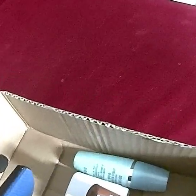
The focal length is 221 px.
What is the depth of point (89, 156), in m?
0.193
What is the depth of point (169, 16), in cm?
32.3
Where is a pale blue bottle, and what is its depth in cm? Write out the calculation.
Pixel: (119, 170)
Edges: (116, 184), (124, 157)
Apparent size = √((124 − 116)² + (184 − 157)²) = 28 px
True size ≈ 2.4 cm
Depth = focal length × true size / apparent size = 221 × 2.4 / 28 = 18.9 cm
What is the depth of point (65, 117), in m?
0.174
